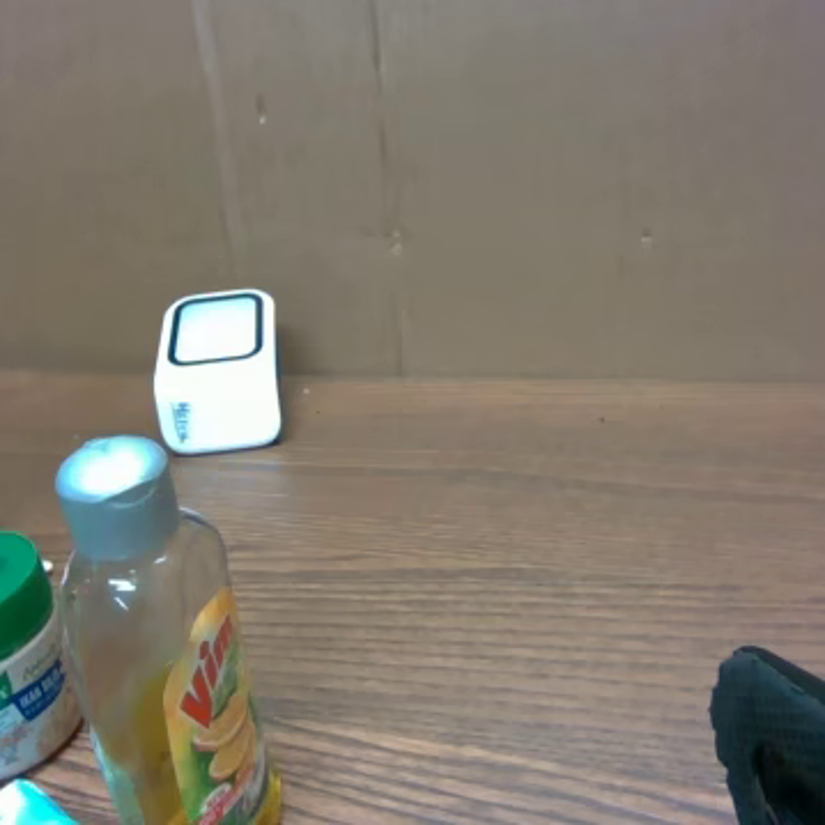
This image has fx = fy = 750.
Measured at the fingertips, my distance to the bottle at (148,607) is 13.3 cm.
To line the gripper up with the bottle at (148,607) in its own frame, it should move 6.1 cm to the left and 6.9 cm down.
